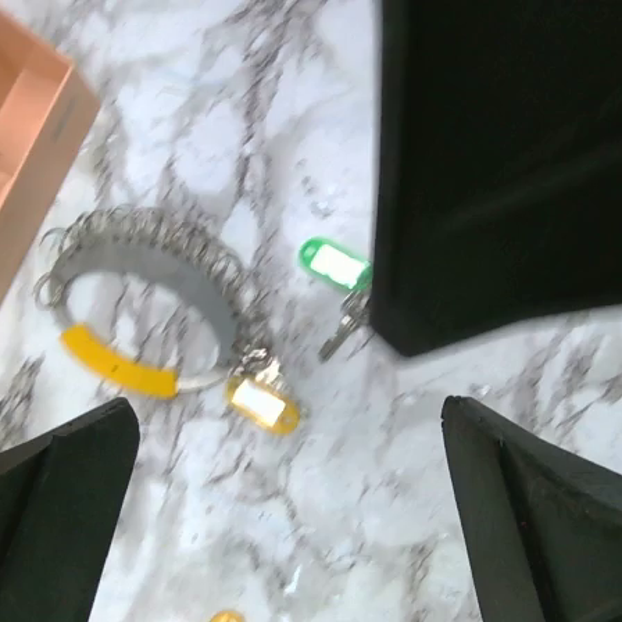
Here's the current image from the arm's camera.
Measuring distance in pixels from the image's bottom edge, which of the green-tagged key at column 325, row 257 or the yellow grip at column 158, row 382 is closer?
the yellow grip
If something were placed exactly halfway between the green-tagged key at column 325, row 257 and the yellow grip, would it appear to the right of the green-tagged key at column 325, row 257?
no
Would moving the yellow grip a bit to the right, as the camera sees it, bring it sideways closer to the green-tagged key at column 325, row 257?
yes
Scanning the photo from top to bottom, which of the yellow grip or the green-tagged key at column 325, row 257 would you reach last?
the yellow grip
